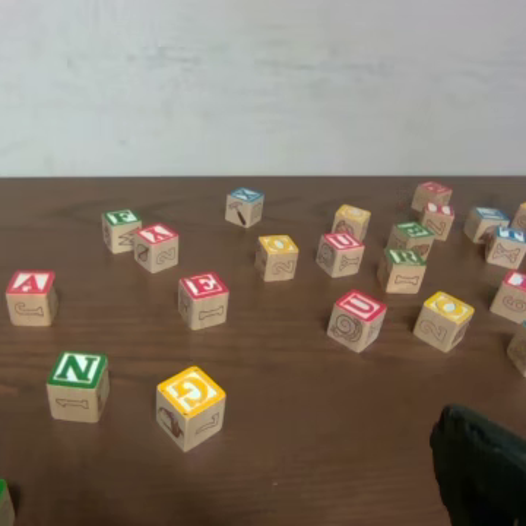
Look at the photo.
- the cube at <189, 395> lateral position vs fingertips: 1.2 cm left.
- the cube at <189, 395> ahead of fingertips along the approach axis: 14.0 cm.
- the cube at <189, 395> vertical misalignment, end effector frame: 11.5 cm down.
